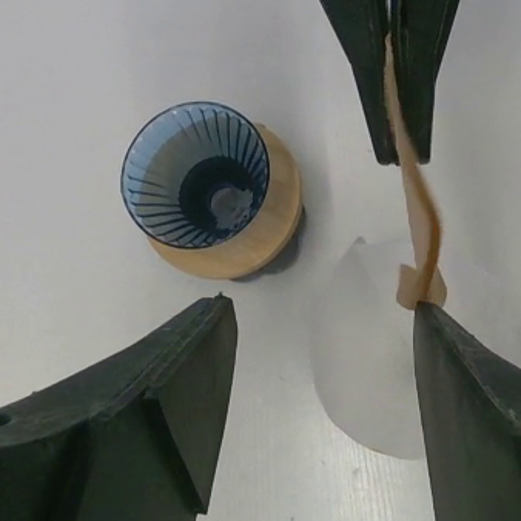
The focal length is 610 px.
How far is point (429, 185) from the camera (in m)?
0.508
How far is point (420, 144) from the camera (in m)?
0.189
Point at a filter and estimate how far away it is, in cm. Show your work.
Position in the image: (196, 170)
Opposite edges: (195, 102), (195, 248)
Span in pixels = 248 - 102 = 146 px
Real span ~ 9.4 cm
Distance = focal length * real span / span in pixels = 610 * 9.4 / 146 = 39.3 cm
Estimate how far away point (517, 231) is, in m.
0.489
